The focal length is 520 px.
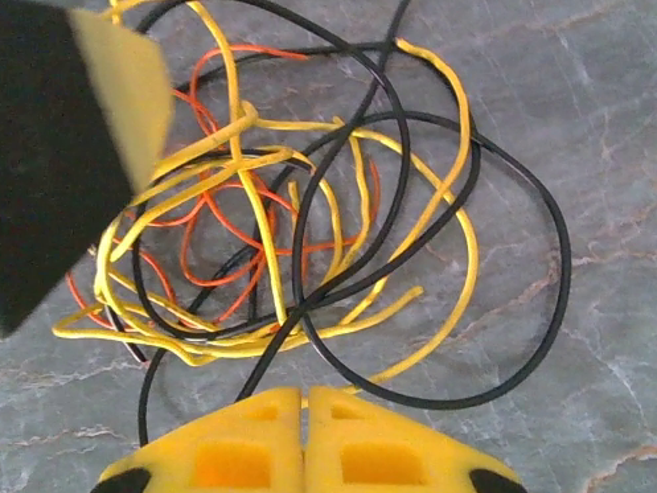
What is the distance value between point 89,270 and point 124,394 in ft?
0.187

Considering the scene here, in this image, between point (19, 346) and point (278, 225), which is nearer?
point (278, 225)

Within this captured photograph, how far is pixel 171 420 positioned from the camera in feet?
0.695

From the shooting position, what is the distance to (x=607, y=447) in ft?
0.578

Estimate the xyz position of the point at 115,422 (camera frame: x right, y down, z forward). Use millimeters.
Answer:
(-90, 74, 217)

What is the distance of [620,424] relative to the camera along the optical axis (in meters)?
0.176

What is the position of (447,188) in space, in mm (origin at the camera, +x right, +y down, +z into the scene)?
(44, -22, 194)

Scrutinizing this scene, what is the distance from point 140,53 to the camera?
106mm

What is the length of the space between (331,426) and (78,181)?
0.196 feet

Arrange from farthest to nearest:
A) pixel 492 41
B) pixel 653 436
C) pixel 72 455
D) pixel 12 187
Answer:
pixel 72 455 → pixel 492 41 → pixel 653 436 → pixel 12 187

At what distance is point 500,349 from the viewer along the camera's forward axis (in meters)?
0.187

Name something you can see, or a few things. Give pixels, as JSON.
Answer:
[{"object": "cables", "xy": [278, 237]}]

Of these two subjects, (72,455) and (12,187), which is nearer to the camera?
(12,187)

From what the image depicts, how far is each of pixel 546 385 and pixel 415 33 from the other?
0.466 ft

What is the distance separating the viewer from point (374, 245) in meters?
0.197

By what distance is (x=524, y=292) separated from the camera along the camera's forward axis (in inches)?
7.37

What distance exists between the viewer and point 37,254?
0.085 meters

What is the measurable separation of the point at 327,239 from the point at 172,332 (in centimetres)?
7.0
